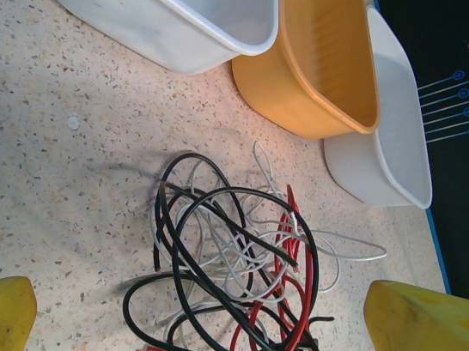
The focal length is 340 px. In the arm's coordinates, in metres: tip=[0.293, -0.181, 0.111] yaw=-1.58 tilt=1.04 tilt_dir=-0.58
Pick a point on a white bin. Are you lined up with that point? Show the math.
White bin: at (189, 21)
Spot straight below the gripper: (60, 293)
Gap right in the image ≈ 0.024 m
Gap up in the image ≈ 0.139 m
Image right, in the arm's axes = (cos(yaw), sin(yaw)) = (cos(-1.58), sin(-1.58)) = (-0.009, -1.000)
Image up, in the arm's axes = (-sin(yaw), cos(yaw)) = (1.000, -0.009)
Move = gap right × image right + gap up × image up = 0.024 × (-0.009, -1.000) + 0.139 × (1.000, -0.009) = (0.139, -0.025) m
Target = tip + move = (0.293, -0.181) + (0.139, -0.025) = (0.432, -0.206) m
Length of the move = √(0.139² + (-0.025)²) = 0.141 m
Lined up (within 0.02 m)? 0.141 ≥ 0.02, so no
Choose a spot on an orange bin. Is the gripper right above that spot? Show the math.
Orange bin: at (315, 42)
Spot straight below the gripper: (60, 293)
Gap right in the image ≈ 0.257 m
Gap up in the image ≈ 0.288 m
Image right, in the arm's axes = (cos(yaw), sin(yaw)) = (cos(-1.58), sin(-1.58)) = (-0.009, -1.000)
Image up, in the arm's axes = (-sin(yaw), cos(yaw)) = (1.000, -0.009)
Move = gap right × image right + gap up × image up = 0.257 × (-0.009, -1.000) + 0.288 × (1.000, -0.009) = (0.286, -0.260) m
Target = tip + move = (0.293, -0.181) + (0.286, -0.260) = (0.579, -0.441) m
Length of the move = √(0.286² + (-0.260)²) = 0.387 m
Lined up (within 0.02 m)? 0.387 ≥ 0.02, so no
